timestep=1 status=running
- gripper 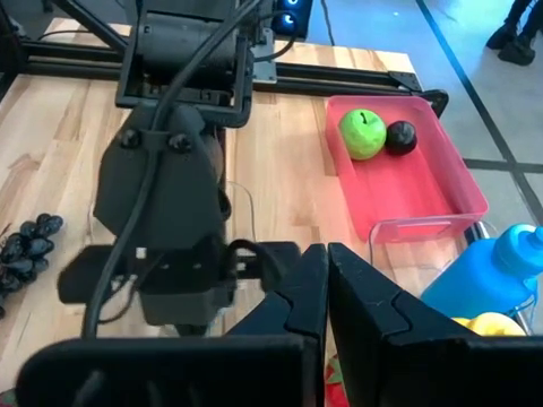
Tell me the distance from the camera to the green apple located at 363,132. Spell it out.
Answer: fifty-six centimetres
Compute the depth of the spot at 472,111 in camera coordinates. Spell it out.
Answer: two hundred seventeen centimetres
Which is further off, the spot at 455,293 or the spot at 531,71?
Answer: the spot at 531,71
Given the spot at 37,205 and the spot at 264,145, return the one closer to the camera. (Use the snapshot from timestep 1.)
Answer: the spot at 37,205
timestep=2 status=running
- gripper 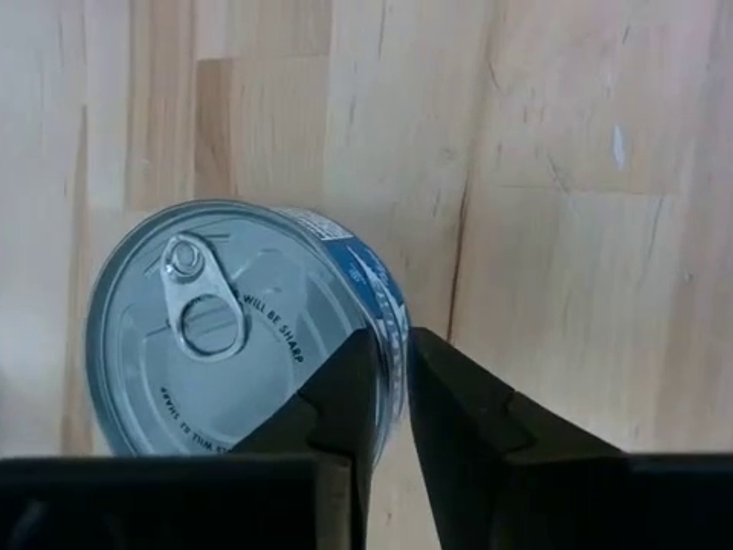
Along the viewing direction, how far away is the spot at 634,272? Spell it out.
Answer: twelve centimetres
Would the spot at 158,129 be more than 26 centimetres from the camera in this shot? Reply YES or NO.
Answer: NO
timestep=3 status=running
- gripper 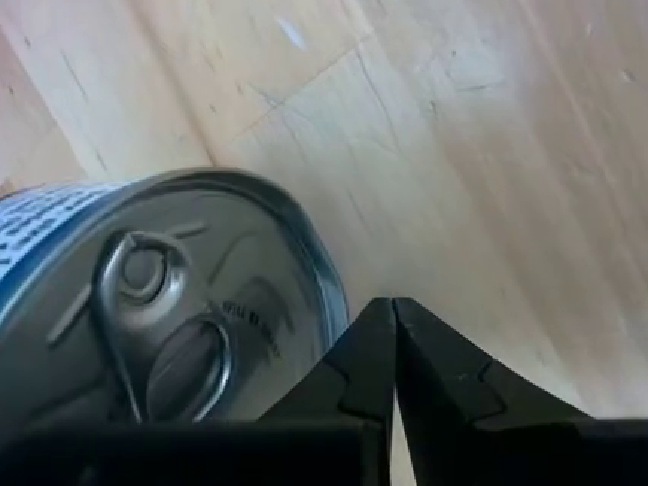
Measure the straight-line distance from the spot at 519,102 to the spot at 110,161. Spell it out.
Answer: nine centimetres
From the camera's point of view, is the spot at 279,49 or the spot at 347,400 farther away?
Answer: the spot at 279,49
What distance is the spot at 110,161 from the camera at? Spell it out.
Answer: twelve centimetres
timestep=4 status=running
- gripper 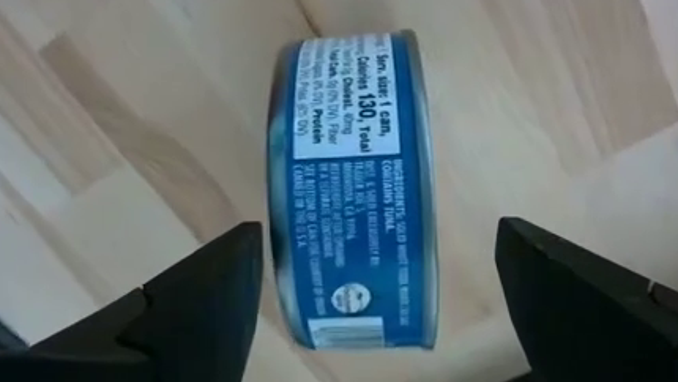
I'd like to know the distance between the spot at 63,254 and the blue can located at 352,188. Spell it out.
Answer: sixteen centimetres
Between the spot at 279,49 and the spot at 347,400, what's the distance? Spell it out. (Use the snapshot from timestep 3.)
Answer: seven centimetres
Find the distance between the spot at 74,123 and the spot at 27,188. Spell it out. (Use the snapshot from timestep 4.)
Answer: three centimetres
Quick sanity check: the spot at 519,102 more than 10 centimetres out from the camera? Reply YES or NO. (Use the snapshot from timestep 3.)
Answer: NO
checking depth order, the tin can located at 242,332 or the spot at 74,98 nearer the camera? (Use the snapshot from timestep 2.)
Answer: the tin can located at 242,332
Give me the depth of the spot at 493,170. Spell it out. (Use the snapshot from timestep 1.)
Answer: one hundred eighty-seven centimetres
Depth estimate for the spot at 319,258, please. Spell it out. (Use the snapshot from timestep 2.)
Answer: eleven centimetres
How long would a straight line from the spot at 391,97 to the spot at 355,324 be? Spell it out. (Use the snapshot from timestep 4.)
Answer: five centimetres
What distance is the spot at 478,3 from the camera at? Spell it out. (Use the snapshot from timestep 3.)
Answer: eight centimetres
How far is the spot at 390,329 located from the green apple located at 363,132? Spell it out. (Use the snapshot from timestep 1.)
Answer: fifty-three centimetres
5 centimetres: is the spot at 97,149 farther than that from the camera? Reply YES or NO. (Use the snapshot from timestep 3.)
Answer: YES
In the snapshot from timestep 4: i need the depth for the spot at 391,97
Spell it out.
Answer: ten centimetres
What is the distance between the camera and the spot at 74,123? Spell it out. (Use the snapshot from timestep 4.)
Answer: eighteen centimetres
